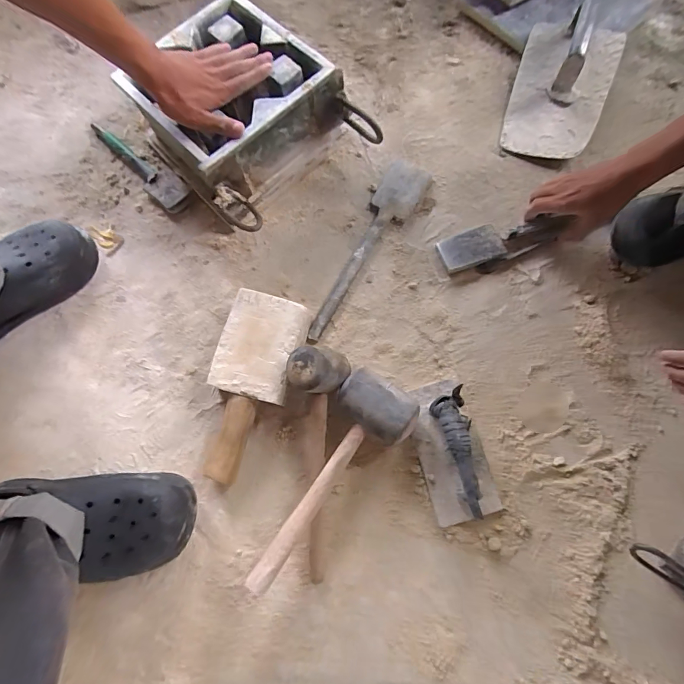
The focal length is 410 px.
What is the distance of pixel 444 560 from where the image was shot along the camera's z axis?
1.714 ft

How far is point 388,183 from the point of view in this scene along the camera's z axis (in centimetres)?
64.8

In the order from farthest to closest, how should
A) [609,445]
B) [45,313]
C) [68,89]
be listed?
1. [68,89]
2. [45,313]
3. [609,445]

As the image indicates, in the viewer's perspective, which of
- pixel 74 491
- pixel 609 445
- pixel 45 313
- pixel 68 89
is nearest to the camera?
pixel 74 491

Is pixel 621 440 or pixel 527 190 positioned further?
pixel 527 190

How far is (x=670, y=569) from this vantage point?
0.45m

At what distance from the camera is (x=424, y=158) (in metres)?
0.67

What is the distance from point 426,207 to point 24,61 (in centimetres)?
78.0

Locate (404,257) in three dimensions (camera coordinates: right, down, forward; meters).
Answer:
(0.096, -0.130, 0.626)

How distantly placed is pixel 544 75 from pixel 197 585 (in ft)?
3.01

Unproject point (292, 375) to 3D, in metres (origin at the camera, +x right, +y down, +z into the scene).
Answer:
(-0.062, 0.041, 0.501)

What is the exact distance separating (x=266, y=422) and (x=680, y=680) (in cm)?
58.7

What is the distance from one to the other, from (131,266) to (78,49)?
445 mm

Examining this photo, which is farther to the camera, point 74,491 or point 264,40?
point 264,40

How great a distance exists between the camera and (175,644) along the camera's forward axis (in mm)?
500

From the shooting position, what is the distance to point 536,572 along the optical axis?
51.1cm

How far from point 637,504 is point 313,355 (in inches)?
18.05

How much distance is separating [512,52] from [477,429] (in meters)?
0.66

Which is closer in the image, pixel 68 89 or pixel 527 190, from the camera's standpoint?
pixel 527 190

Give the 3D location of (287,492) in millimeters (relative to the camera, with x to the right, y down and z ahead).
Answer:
(-72, 201, 542)

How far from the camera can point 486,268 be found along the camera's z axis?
61.0 centimetres

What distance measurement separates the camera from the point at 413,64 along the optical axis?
0.72 metres

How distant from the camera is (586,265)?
2.000 ft
